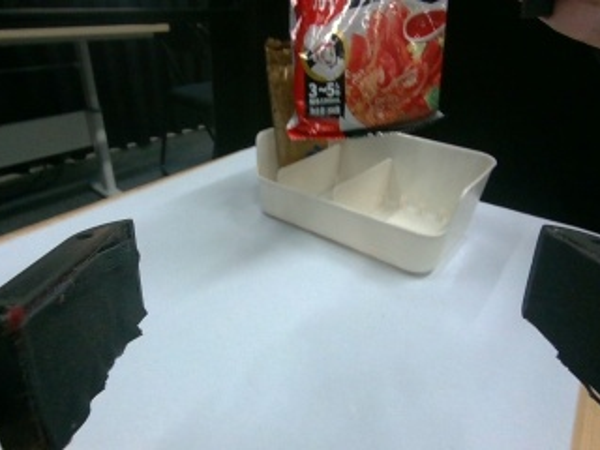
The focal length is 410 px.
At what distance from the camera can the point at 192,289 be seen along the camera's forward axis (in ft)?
1.193

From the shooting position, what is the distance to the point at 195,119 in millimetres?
2744

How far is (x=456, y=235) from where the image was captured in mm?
416

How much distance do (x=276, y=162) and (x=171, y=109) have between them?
7.669ft

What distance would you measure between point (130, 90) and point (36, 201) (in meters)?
0.860

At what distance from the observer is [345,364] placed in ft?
0.980

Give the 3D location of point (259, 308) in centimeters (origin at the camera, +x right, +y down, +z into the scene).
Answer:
(-3.5, 7.1, 34.7)

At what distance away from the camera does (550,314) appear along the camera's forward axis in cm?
8.6

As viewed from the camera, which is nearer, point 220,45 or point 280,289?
point 280,289

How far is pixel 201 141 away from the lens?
8.519ft

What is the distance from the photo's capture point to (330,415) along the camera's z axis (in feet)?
0.860

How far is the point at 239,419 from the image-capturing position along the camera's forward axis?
256mm

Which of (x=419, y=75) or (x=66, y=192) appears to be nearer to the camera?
(x=419, y=75)

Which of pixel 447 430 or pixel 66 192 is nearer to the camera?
pixel 447 430

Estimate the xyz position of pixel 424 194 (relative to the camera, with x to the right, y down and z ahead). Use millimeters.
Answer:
(148, -37, 488)

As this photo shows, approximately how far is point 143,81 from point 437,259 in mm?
2379

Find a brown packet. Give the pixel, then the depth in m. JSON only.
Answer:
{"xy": [278, 85], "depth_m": 0.443}
